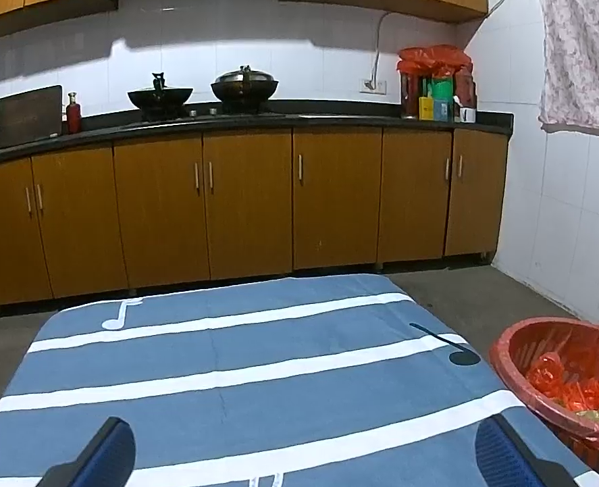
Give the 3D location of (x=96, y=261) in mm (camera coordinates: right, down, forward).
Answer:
(-887, 51, 1663)

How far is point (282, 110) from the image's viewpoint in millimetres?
2216

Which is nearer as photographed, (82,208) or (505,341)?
(505,341)

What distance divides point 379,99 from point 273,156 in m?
0.953

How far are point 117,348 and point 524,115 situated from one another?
82.28 inches

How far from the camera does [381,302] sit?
1.909 ft

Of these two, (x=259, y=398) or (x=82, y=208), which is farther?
(x=82, y=208)

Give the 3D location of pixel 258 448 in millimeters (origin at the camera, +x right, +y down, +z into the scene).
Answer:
(-34, 168, 311)

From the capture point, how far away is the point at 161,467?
284 mm

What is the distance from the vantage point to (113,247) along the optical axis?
5.480 ft

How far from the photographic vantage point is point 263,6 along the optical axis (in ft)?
6.669

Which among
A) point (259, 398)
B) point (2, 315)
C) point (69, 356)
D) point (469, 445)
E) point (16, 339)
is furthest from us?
point (2, 315)

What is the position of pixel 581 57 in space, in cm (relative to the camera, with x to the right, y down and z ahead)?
(120.4, -87.3, 137.7)

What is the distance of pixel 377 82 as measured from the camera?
2.292 meters

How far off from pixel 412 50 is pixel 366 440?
2368 millimetres

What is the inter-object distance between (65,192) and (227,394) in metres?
1.528

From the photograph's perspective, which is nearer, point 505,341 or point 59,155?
point 505,341

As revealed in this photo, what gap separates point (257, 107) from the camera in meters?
1.934

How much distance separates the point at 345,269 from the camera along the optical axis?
2.054 meters

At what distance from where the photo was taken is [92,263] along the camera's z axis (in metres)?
1.662

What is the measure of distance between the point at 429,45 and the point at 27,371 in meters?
2.604

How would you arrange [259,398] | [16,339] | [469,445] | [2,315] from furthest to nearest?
[2,315]
[16,339]
[259,398]
[469,445]

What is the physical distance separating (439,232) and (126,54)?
1.890 meters
